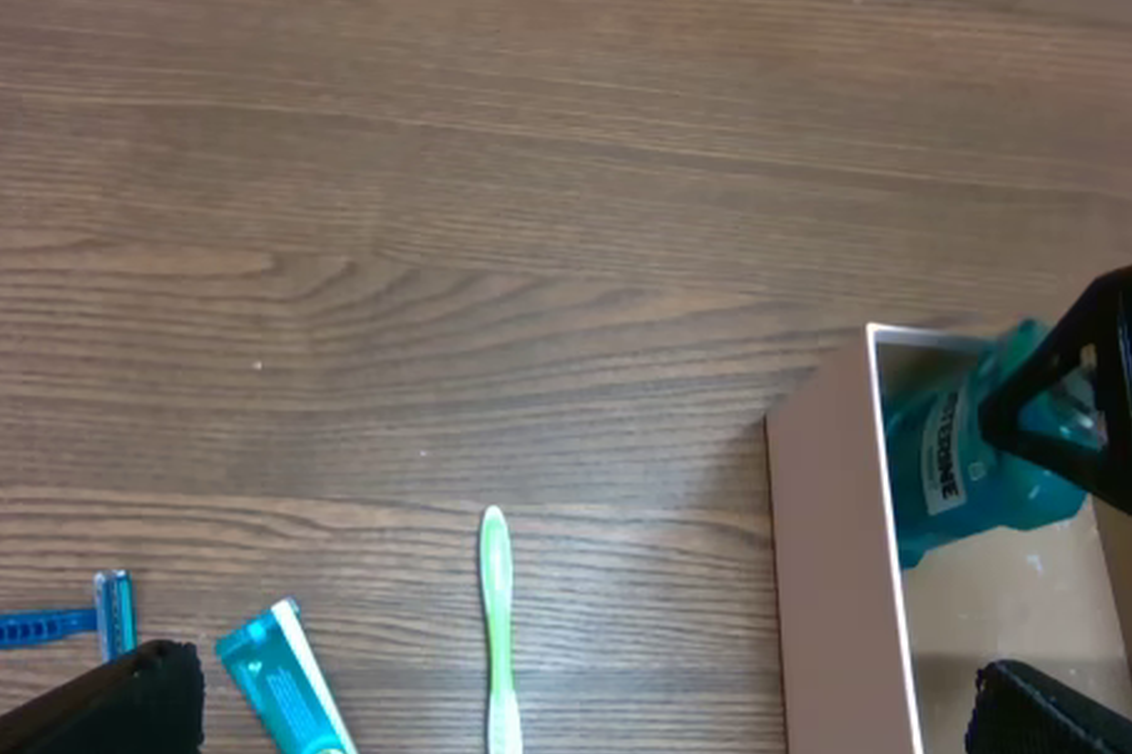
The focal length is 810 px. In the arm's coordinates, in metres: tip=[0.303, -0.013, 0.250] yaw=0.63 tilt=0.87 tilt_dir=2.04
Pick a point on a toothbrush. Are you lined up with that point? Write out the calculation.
Toothbrush: pixel (506, 737)
Where the gripper would land if lowered straight down: (456, 728)
Gap right in the picture: about 0.020 m
Gap up in the picture: about -0.003 m
Picture right, in the arm's axes = (cos(yaw), sin(yaw)) = (cos(0.63), sin(0.63)) = (0.808, 0.589)
Picture up, in the arm's axes = (-sin(yaw), cos(yaw)) = (-0.589, 0.808)
Move = gap right * picture right + gap up * picture up = 0.020 * (0.808, 0.589) + (-0.003) * (-0.589, 0.808) = (0.018, 0.009) m
Target = tip + move = (0.303, -0.013) + (0.018, 0.009) = (0.321, -0.004) m
Length of the move = sqrt(0.018^2 + 0.009^2) = 0.02012 m
Lined up (within 0.02 m)? 0.02012 >= 0.02, so no
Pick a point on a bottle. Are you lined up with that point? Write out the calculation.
Bottle: pixel (969, 488)
Where the gripper would land if lowered straight down: (456, 728)
Gap right in the picture: about 0.177 m
Gap up in the picture: about 0.084 m
Picture right, in the arm's axes = (cos(yaw), sin(yaw)) = (cos(0.63), sin(0.63)) = (0.808, 0.589)
Picture up, in the arm's axes = (-sin(yaw), cos(yaw)) = (-0.589, 0.808)
Move = gap right * picture right + gap up * picture up = 0.177 * (0.808, 0.589) + 0.084 * (-0.589, 0.808) = (0.094, 0.172) m
Target = tip + move = (0.303, -0.013) + (0.094, 0.172) = (0.397, 0.159) m
Length of the move = sqrt(0.094^2 + 0.172^2) = 0.196 m
Lined up (within 0.02 m)? 0.196 >= 0.02, so no
